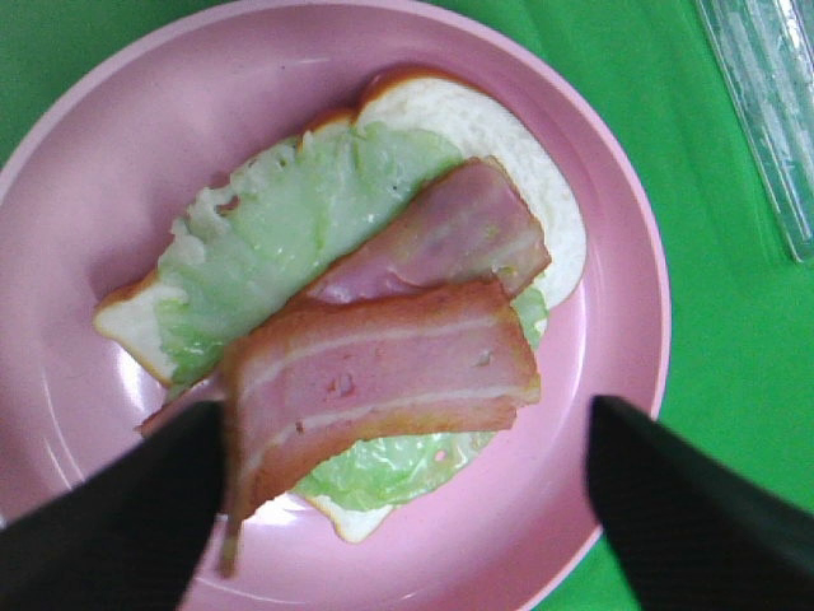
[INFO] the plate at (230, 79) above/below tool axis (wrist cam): Up: 6 cm
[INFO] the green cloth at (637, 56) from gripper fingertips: 17 cm
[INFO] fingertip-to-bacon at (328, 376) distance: 6 cm
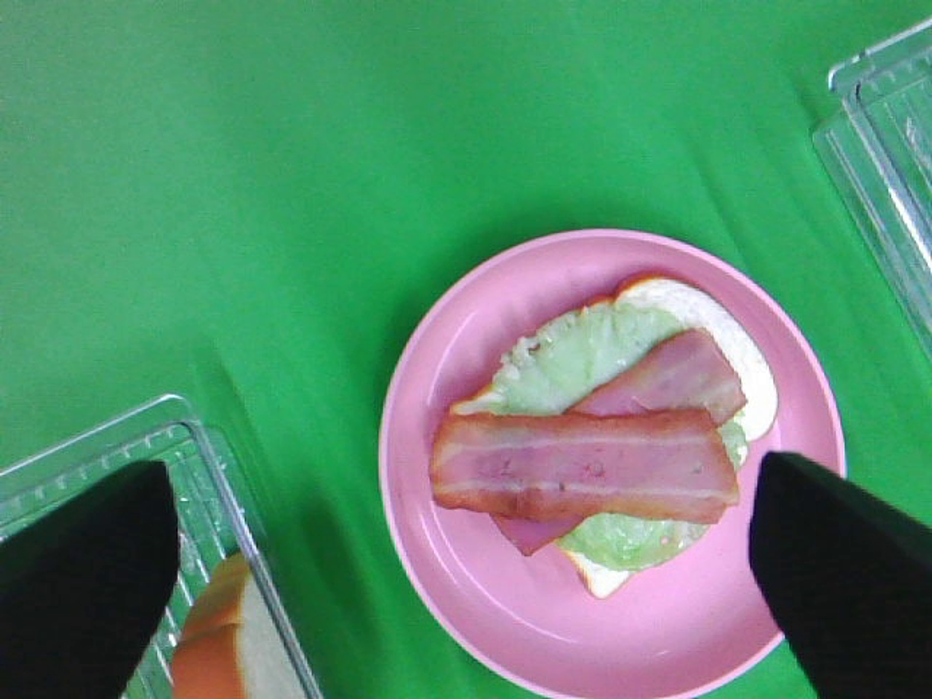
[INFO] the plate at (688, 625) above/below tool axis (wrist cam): Down: 18 cm
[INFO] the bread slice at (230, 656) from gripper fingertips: 14 cm
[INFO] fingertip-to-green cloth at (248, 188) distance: 27 cm
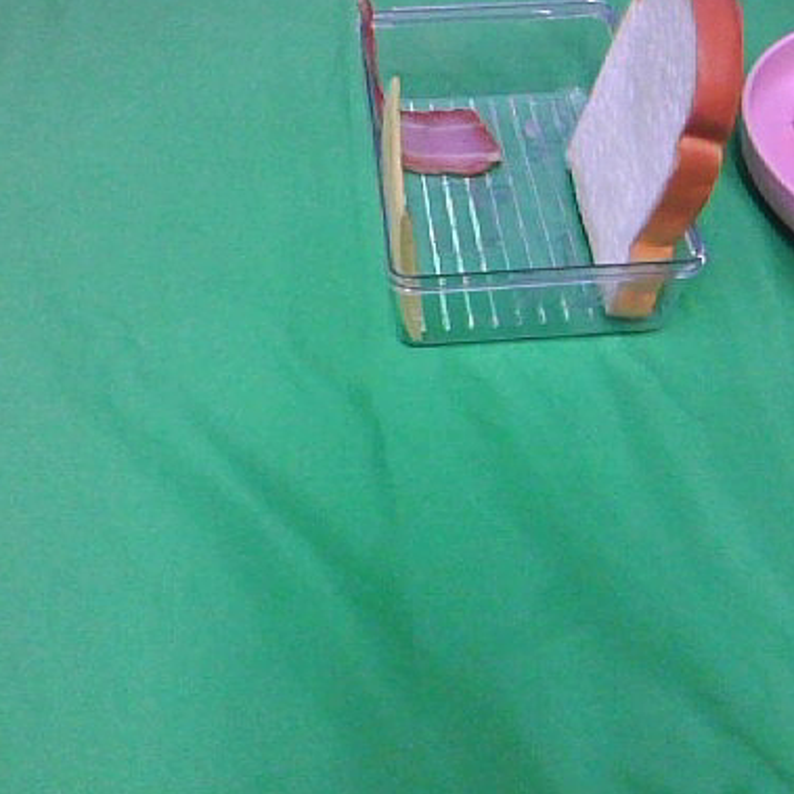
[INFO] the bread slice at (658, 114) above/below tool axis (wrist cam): Up: 1 cm
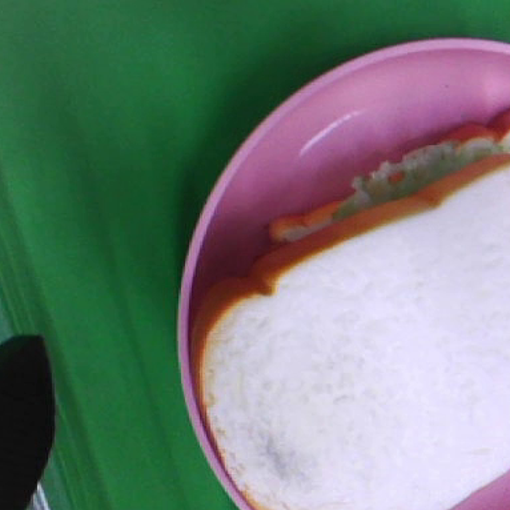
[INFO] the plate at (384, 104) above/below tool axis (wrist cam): Up: 2 cm
